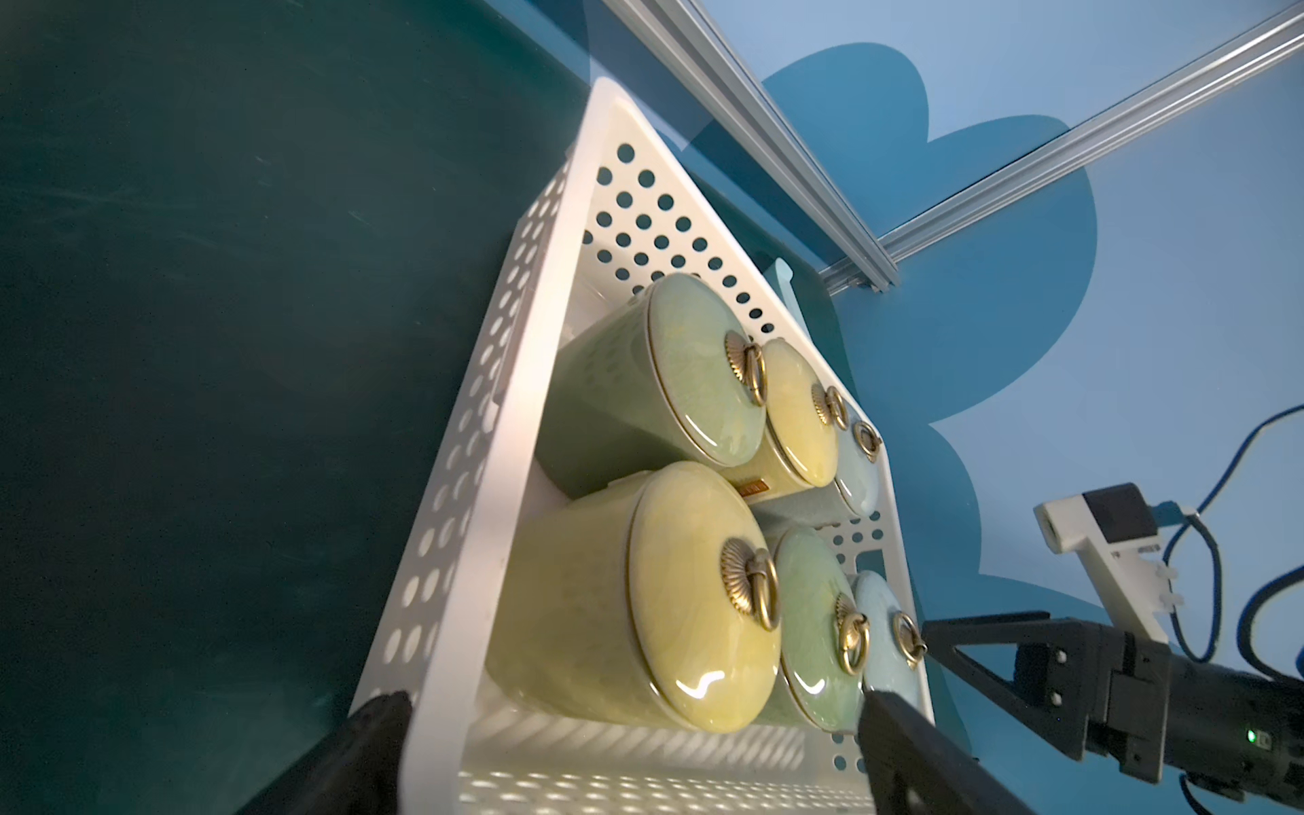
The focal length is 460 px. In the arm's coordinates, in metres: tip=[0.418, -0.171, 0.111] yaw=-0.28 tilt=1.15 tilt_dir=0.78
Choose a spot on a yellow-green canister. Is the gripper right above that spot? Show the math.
Yellow-green canister: pixel (636, 623)
Spot straight below the gripper: (436, 695)
Error right in the image ≈ 0.020 m
Error up in the image ≈ 0.017 m
Image right, in the arm's axes = (cos(yaw), sin(yaw)) = (cos(-0.28), sin(-0.28)) = (0.961, -0.276)
Image up, in the arm's axes = (-sin(yaw), cos(yaw)) = (0.276, 0.961)
Move = error right × image right + error up × image up = 0.020 × (0.961, -0.276) + 0.017 × (0.276, 0.961) = (0.024, 0.011) m
New position = tip + move = (0.418, -0.171) + (0.024, 0.011) = (0.442, -0.160) m
Distance to move = √(0.024² + 0.011²) = 0.026 m
Lined up (within 0.02 m)? 0.026 ≥ 0.02, so no
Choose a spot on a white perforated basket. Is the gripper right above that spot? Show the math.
White perforated basket: pixel (622, 225)
Spot straight below the gripper: (436, 695)
Error right in the image ≈ 0.039 m
Error up in the image ≈ 0.207 m
Image right, in the arm's axes = (cos(yaw), sin(yaw)) = (cos(-0.28), sin(-0.28)) = (0.961, -0.276)
Image up, in the arm's axes = (-sin(yaw), cos(yaw)) = (0.276, 0.961)
Move = error right × image right + error up × image up = 0.039 × (0.961, -0.276) + 0.207 × (0.276, 0.961) = (0.095, 0.188) m
New position = tip + move = (0.418, -0.171) + (0.095, 0.188) = (0.513, 0.017) m
Distance to move = √(0.095² + 0.188²) = 0.211 m
Lined up (within 0.02 m)? 0.211 ≥ 0.02, so no
